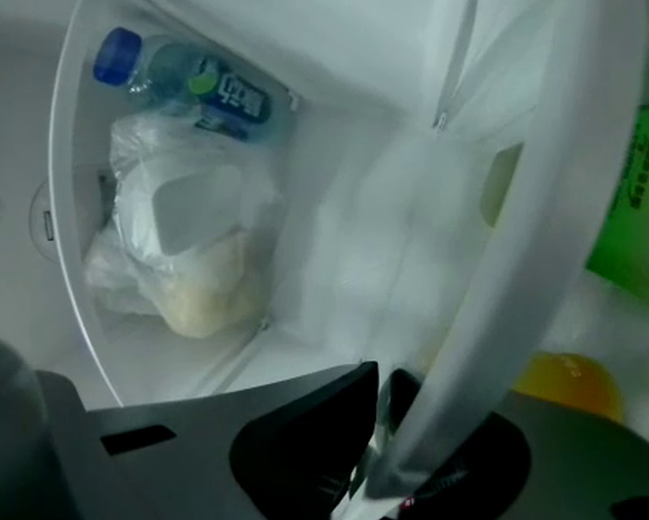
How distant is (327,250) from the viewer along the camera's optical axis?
1.193ft

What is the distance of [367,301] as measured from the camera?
366mm

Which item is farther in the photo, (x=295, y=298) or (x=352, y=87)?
(x=295, y=298)

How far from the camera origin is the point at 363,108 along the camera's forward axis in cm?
27.0

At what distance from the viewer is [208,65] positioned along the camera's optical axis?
0.163 m

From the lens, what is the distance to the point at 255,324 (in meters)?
0.425

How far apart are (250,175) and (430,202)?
0.236m

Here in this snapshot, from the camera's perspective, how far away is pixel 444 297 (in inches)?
12.40

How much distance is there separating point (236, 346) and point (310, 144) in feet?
1.121

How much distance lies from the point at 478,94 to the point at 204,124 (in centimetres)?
23.7

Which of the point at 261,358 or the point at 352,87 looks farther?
the point at 261,358

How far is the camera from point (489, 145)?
218 mm

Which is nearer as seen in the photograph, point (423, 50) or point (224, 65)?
point (423, 50)

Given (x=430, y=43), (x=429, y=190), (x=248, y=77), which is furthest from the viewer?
(x=429, y=190)

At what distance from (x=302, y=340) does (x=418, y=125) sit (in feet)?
1.329

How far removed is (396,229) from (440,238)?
63mm

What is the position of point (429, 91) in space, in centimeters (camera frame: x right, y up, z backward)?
(8.2, 14.5, -15.7)

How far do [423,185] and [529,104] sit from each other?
0.180 m

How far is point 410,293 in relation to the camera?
0.334 m

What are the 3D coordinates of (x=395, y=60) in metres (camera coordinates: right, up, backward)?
(0.043, 0.146, -0.132)

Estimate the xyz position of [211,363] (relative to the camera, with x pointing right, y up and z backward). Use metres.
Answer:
(-0.180, -0.158, -0.353)

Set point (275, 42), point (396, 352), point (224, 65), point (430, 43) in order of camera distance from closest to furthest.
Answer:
point (430, 43) < point (275, 42) < point (224, 65) < point (396, 352)

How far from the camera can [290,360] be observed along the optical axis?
395 mm
